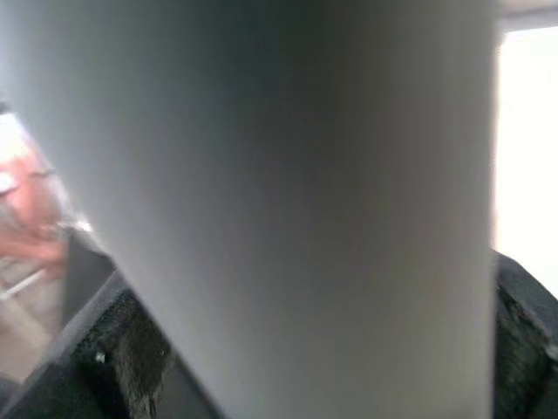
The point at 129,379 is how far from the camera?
6.4 centimetres
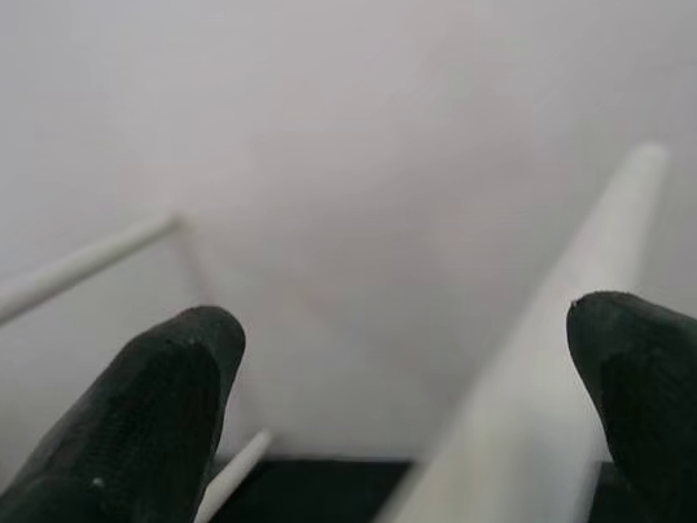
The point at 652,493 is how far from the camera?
7.2 centimetres
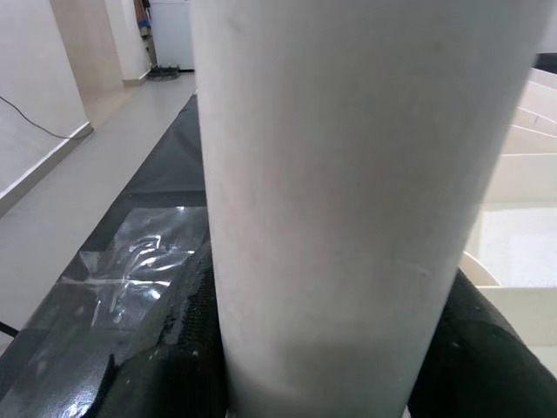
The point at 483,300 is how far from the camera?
6.3 centimetres
